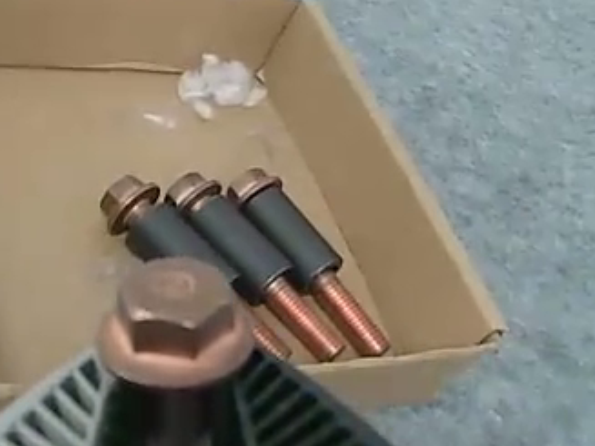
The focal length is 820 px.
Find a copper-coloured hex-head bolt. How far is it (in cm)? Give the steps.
Position in the image: (257, 190)
Edge pixels: (295, 277), (332, 248)
Apparent size = √((332 − 295)² + (277 − 248)²) = 47 px
Physical size ≈ 1.4 cm
Depth = focal length × physical size / apparent size = 820 × 1.4 / 47 = 24.4 cm
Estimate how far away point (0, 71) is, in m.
0.260
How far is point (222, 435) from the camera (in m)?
0.115
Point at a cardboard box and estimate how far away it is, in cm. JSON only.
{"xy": [35, 79], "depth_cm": 26.2}
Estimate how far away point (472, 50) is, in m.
0.344
